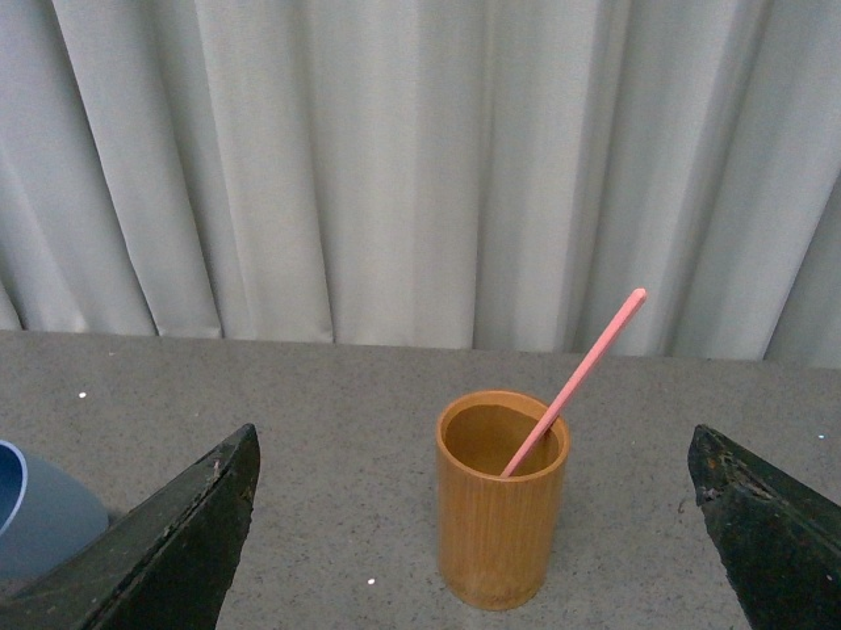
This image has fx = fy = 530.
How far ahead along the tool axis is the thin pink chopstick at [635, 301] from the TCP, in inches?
7.3 in
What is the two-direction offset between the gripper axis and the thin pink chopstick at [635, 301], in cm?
Right by 11.2 cm and down by 6.7 cm
